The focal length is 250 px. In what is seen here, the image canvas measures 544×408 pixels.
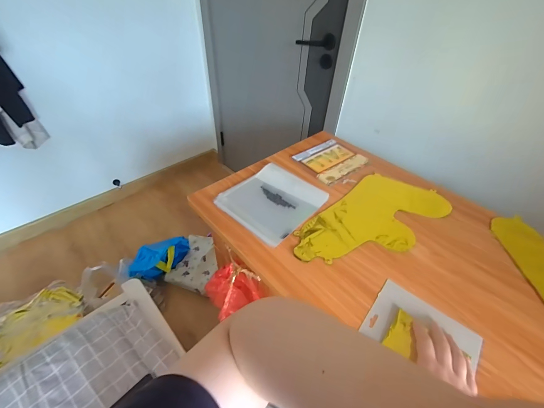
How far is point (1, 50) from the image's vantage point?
97.2cm

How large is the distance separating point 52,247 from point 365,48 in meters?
1.83

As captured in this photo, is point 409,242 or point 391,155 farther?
point 391,155

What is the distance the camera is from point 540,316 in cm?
44.5

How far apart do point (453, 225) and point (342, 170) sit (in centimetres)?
31.1

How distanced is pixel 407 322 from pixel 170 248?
3.400 ft

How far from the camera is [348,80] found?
95.3cm

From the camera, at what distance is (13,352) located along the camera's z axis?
39.76 inches

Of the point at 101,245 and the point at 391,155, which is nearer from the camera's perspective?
the point at 391,155

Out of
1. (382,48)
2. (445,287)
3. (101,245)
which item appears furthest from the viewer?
(101,245)

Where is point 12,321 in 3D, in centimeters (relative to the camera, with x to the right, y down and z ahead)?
(-110.3, 49.8, 107.4)

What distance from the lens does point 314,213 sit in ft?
2.00

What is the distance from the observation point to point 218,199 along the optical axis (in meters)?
0.62

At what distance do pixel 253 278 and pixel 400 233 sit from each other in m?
0.36

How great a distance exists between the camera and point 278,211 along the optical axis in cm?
61.3

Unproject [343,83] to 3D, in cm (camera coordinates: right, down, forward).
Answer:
(27.5, -46.0, 96.8)

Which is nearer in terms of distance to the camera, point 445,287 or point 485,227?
point 445,287

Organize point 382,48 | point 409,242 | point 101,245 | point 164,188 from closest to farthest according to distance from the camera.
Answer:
point 409,242
point 382,48
point 101,245
point 164,188

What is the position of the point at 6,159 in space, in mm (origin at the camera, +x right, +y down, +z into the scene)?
(-1229, -205, 1171)

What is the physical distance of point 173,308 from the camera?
3.915 feet

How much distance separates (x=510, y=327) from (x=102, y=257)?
1.73m

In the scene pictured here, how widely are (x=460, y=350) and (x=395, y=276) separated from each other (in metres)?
0.15

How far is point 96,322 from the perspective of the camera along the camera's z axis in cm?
74.1
